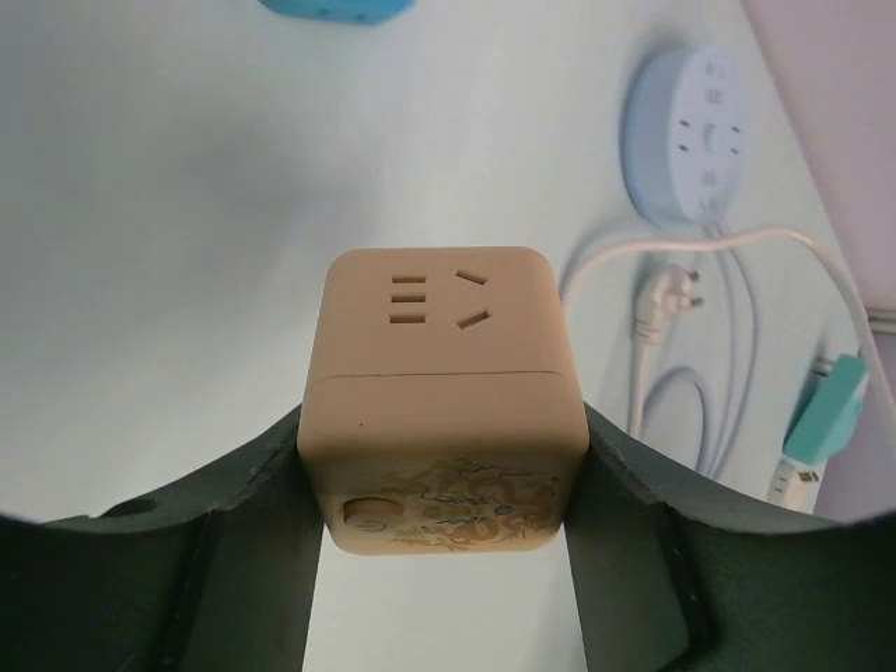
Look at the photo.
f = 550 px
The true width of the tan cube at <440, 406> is 54 mm.
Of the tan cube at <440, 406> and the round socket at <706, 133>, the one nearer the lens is the tan cube.
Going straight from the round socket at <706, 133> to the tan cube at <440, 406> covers 286 mm.
